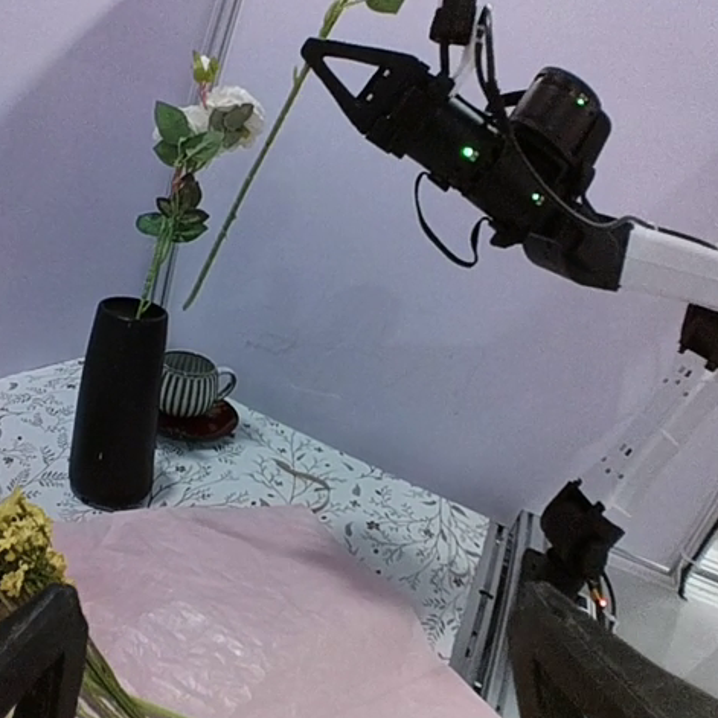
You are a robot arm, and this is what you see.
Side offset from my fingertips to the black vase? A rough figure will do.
With respect to the gripper tips, the lateral displacement of the black vase is 179 mm to the left.
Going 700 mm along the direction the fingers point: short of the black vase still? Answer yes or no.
no
